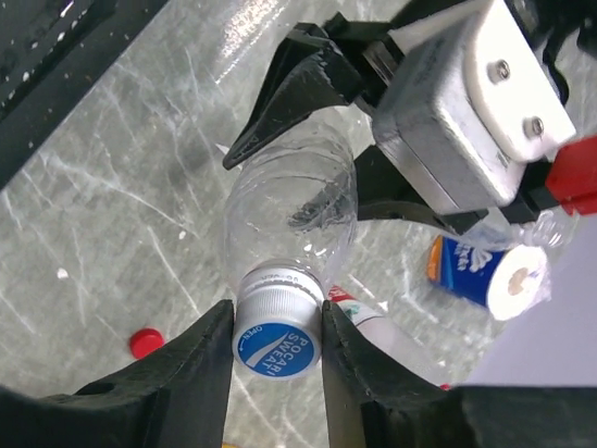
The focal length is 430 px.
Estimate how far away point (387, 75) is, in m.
0.159
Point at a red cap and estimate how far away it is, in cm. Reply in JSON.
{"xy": [147, 339], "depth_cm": 40.8}
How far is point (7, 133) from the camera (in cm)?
31.3
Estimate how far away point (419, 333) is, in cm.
62.9
